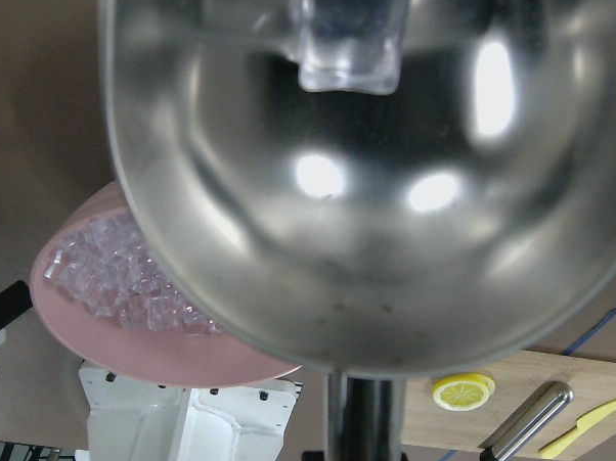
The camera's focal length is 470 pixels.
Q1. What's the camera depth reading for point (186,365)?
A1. Roughly 40.2 cm

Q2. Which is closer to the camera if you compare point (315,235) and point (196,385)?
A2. Point (315,235)

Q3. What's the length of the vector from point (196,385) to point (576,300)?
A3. Roughly 34.8 cm

